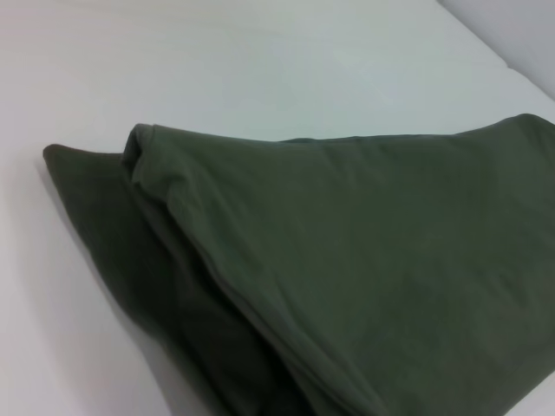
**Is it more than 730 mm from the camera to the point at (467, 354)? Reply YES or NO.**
NO.

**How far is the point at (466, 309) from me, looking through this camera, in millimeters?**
346 mm.

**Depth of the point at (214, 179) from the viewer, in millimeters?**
317 mm.

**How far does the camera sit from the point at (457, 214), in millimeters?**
428 mm.

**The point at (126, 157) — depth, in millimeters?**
294 mm.

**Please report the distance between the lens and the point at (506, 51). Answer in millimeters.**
921 mm.

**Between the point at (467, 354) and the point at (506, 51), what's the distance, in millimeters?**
760 mm.

